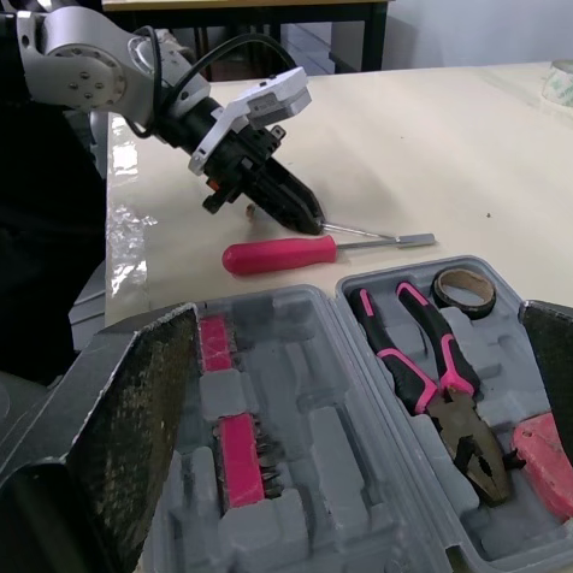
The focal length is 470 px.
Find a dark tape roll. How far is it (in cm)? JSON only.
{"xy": [465, 279], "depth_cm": 33.2}
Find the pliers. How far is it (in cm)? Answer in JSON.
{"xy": [447, 400], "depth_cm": 25.4}
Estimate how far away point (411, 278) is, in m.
0.329
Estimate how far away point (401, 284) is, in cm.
32.3
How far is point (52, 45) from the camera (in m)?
0.302
